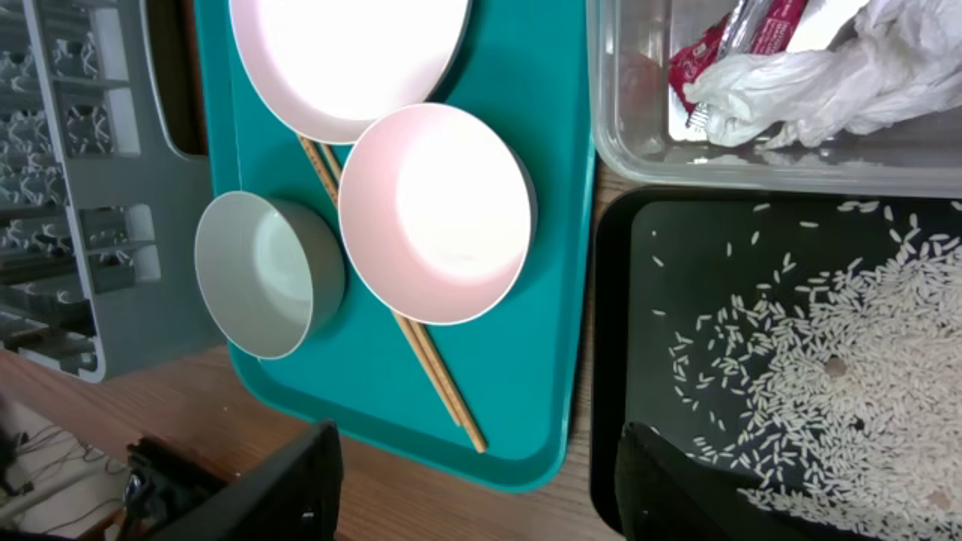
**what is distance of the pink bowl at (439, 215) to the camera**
305 mm

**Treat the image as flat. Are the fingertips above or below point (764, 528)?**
above

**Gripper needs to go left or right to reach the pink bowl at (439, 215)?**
left

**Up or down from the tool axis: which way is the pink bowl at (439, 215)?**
down

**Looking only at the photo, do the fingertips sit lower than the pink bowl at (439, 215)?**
yes

